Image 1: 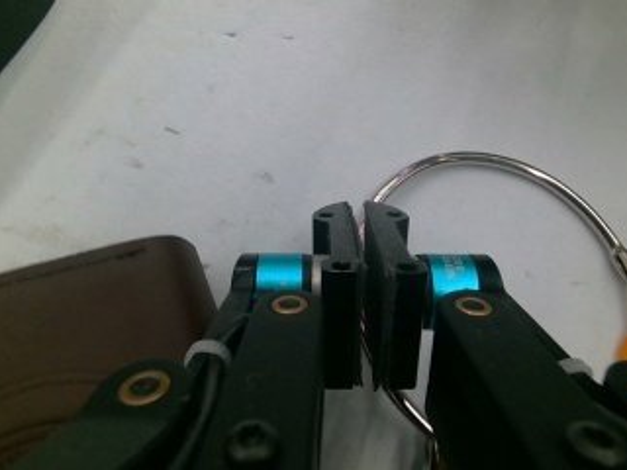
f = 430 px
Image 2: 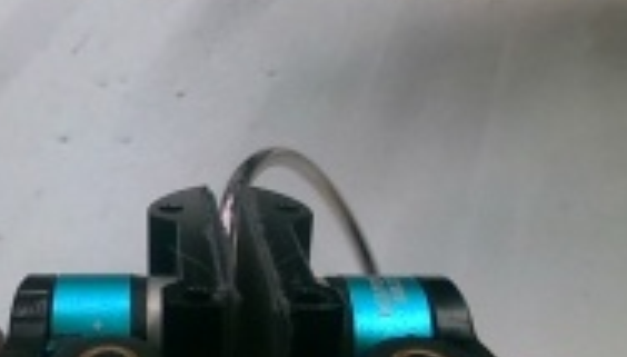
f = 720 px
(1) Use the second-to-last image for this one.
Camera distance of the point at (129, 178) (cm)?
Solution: 12.2 cm
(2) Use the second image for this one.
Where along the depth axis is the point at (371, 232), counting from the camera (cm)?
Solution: 21.1 cm
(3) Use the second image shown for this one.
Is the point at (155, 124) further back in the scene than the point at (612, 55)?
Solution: no
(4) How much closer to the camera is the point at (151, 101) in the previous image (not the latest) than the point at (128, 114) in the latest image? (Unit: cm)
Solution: 9.9 cm
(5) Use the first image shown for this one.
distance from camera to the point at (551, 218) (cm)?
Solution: 12.7 cm
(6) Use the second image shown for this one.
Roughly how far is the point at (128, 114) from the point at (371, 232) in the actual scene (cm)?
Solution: 8.6 cm
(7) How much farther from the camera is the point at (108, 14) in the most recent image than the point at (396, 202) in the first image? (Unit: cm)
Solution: 14.3 cm
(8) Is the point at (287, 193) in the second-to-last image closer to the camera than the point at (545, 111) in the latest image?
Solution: yes
